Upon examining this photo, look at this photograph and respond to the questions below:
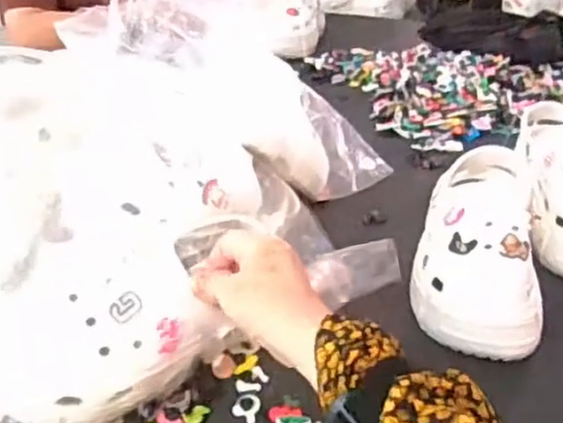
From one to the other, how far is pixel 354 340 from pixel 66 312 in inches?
8.77

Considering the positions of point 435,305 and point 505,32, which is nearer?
point 435,305

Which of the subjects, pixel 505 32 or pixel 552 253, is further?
pixel 505 32

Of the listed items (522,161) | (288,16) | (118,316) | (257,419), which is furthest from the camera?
(288,16)

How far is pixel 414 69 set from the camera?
3.977ft

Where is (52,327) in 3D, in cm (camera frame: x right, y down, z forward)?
(-16.3, 8.2, 50.1)

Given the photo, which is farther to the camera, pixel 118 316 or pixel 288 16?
pixel 288 16

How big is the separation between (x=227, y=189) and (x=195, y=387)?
173mm

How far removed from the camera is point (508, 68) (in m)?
1.233

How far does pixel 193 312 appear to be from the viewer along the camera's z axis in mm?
526

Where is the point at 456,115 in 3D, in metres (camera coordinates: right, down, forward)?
(0.276, -0.151, 1.072)

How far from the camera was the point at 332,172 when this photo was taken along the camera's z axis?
32.52 inches

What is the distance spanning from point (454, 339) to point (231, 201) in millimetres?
230

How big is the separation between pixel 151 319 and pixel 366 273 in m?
0.194

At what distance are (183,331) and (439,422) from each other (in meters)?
0.230

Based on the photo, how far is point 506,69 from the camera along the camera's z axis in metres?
1.228

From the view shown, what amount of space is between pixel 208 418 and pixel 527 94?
85.8 centimetres

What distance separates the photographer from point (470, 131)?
1041 millimetres

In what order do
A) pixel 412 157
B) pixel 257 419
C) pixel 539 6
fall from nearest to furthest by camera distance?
pixel 257 419
pixel 412 157
pixel 539 6

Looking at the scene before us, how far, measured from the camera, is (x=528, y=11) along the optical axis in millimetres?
1617

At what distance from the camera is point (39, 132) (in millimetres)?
658

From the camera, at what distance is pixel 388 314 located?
75.5cm

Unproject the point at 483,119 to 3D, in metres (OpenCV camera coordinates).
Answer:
(0.320, -0.145, 1.073)
